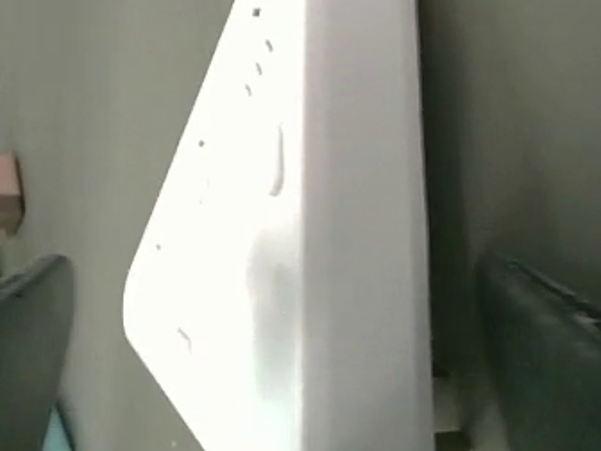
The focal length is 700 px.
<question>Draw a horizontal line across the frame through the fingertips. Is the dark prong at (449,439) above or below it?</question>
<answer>below</answer>
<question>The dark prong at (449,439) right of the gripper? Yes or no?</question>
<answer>yes</answer>
